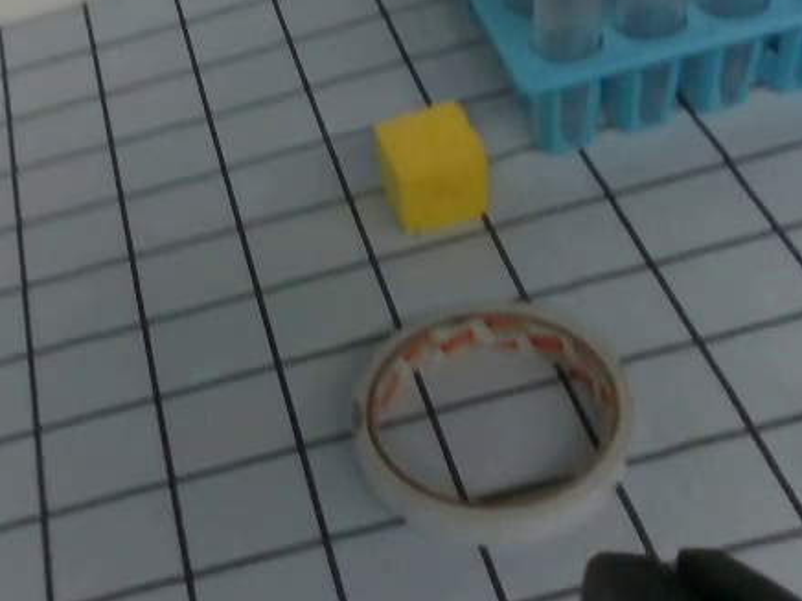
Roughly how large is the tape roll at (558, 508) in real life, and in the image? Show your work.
Physical size: about 9.4 cm
Opposite edges: (355, 437), (634, 416)
Size in pixels = sqrt((634 - 355)^2 + (437 - 416)^2) = 280 px
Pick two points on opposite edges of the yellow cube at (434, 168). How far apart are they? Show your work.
Physical size: about 4.9 cm
Opposite edges: (420, 111), (449, 225)
Size in pixels = sqrt((449 - 420)^2 + (225 - 111)^2) = 118 px
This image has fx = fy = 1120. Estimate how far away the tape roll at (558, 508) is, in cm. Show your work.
Depth = focal length * physical size / size in pixels = 1120 * 9.4 / 280 = 37.6 cm
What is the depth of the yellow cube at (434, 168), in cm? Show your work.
Depth = focal length * physical size / size in pixels = 1120 * 4.9 / 118 = 46.5 cm
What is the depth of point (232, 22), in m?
0.609
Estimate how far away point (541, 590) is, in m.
0.365
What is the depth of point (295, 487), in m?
0.409
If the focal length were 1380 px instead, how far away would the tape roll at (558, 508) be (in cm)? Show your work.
Depth = focal length * physical size / size in pixels = 1380 * 9.4 / 280 = 46.3 cm
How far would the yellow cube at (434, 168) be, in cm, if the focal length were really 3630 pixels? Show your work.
Depth = focal length * physical size / size in pixels = 3630 * 4.9 / 118 = 150.7 cm
